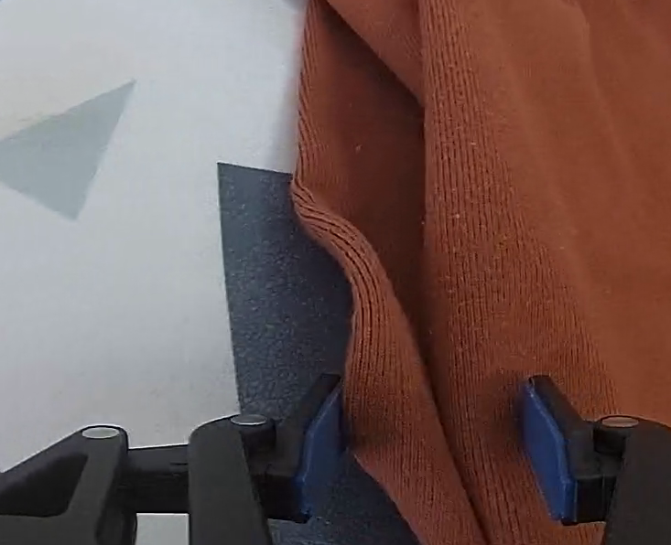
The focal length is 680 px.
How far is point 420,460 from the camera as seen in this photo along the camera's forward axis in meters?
0.15

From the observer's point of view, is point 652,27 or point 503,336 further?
point 652,27

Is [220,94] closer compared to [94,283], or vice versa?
[94,283]

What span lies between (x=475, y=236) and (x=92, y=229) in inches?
4.36

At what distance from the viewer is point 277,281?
8.05 inches

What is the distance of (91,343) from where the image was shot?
0.587ft

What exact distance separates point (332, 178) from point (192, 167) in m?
0.04

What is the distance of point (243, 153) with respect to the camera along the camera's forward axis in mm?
223

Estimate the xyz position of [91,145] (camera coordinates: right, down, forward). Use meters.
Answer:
(-0.079, -0.039, 0.207)

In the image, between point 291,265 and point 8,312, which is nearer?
point 8,312

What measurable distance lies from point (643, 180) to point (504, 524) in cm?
16.4

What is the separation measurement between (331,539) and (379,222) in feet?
0.31

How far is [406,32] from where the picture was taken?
229mm

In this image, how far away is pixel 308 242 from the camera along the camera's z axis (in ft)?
0.70

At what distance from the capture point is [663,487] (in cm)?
7.8

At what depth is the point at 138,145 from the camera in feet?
0.70

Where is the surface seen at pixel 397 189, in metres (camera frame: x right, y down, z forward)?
(0.020, -0.026, 0.215)

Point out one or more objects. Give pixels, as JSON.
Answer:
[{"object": "rust-brown knitted garment", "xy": [615, 128]}]
